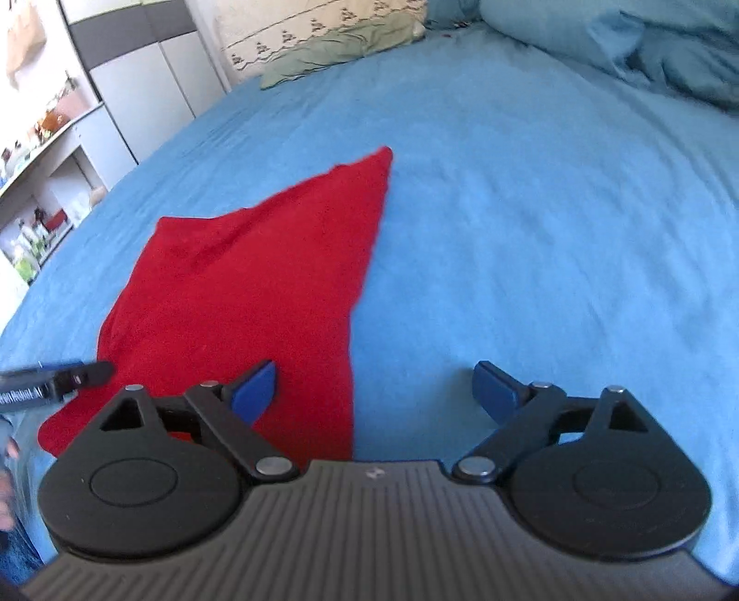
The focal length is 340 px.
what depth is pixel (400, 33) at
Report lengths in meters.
0.948 m or so.
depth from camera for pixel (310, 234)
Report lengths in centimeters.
It's roughly 20.9 cm from the lens.
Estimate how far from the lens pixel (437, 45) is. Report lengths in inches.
Roughly 31.2 in from the viewpoint.
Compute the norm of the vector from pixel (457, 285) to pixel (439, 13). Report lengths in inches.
Close to 56.7 in.
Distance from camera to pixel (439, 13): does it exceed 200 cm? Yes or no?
No.
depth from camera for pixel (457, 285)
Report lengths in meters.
Roughly 0.189 m.
